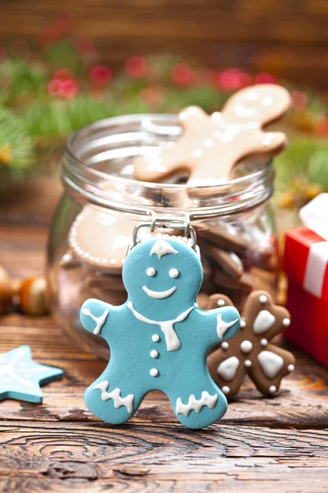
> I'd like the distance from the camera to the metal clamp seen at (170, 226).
0.511 meters.
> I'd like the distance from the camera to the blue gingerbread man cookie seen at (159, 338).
0.485 meters.
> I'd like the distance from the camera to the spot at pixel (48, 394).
0.523 meters.
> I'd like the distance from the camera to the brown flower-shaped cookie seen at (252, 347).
0.521 meters.
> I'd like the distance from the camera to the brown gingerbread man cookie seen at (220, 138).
0.559 meters.
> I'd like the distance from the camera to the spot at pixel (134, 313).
0.485 meters.
